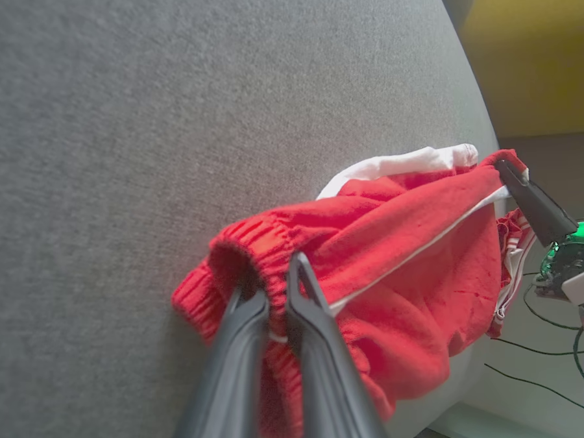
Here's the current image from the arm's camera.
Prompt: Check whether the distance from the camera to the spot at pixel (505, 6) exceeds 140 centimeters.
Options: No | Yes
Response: No

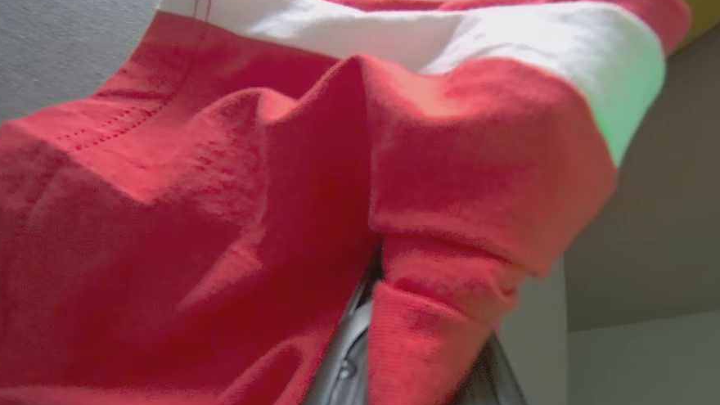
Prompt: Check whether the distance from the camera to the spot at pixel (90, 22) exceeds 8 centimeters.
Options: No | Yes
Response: Yes

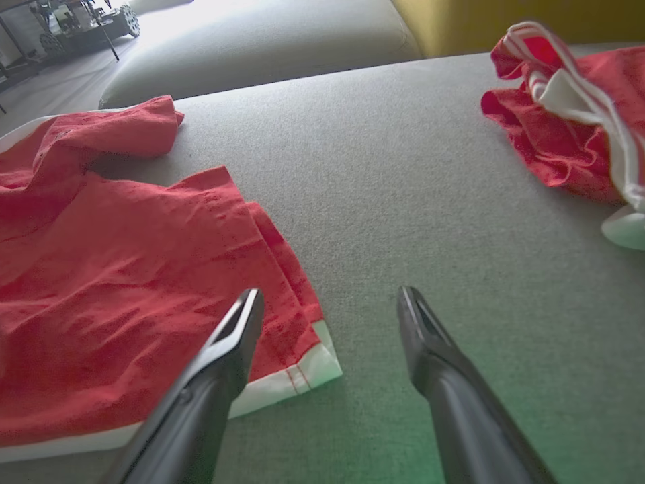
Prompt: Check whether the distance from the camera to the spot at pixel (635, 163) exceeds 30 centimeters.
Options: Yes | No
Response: No

